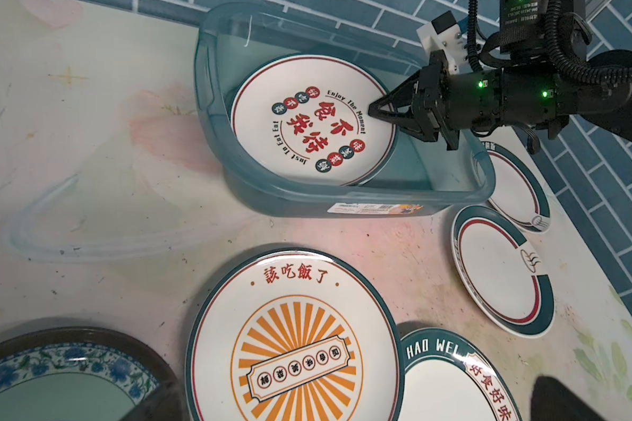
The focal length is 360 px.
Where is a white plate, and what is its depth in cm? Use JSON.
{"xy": [292, 363], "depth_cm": 30.6}
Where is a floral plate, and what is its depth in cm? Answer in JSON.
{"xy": [6, 418], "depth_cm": 21.2}
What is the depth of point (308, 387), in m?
0.301
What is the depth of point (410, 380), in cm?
35.4
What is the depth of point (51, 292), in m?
0.255
